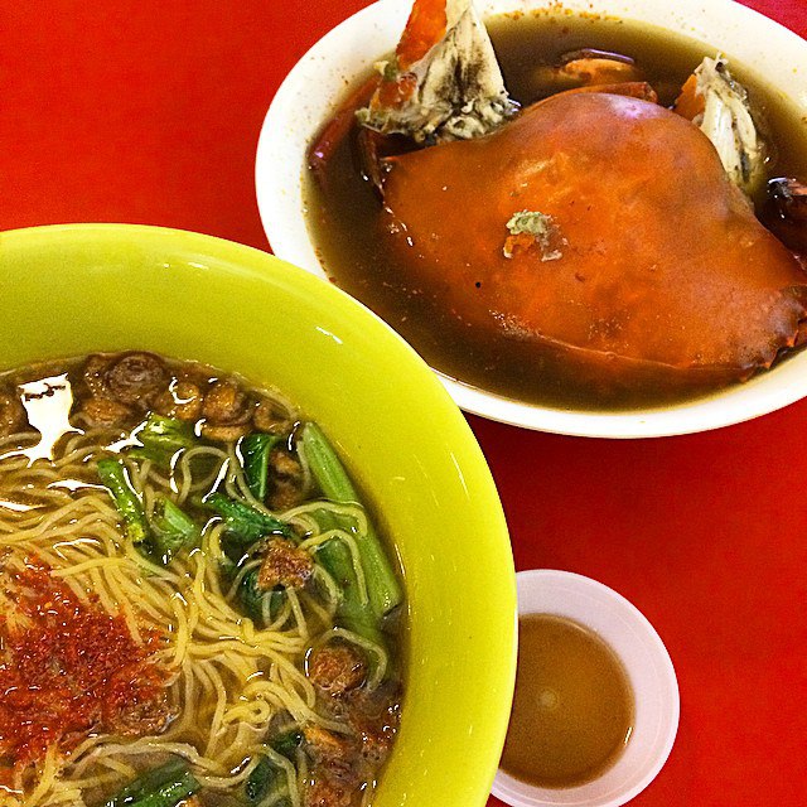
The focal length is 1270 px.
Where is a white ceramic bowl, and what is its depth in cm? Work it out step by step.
Location: (639, 677)
Endpoints: (597, 581), (617, 806)
Span in pixels = sqrt((617 - 597)^2 + (806 - 581)^2) = 226 px
Actual span: about 7.6 cm
Depth = focal length * actual span / span in pixels = 1270 * 7.6 / 226 = 42.7 cm
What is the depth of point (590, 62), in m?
0.590
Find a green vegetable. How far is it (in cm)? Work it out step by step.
Location: (365, 544)
Endpoints: (309, 423), (392, 607)
Span in pixels = sqrt((392 - 309)^2 + (607 - 423)^2) = 202 px
Actual span: about 6.3 cm
Depth = focal length * actual span / span in pixels = 1270 * 6.3 / 202 = 39.6 cm
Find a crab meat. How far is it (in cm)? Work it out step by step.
Location: (724, 120)
Endpoints: (699, 64), (757, 188)
Span in pixels = sqrt((757 - 699)^2 + (188 - 64)^2) = 137 px
Actual span: about 5.8 cm
Depth = focal length * actual span / span in pixels = 1270 * 5.8 / 137 = 53.8 cm
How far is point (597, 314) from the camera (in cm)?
49.9
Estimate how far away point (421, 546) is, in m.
0.370
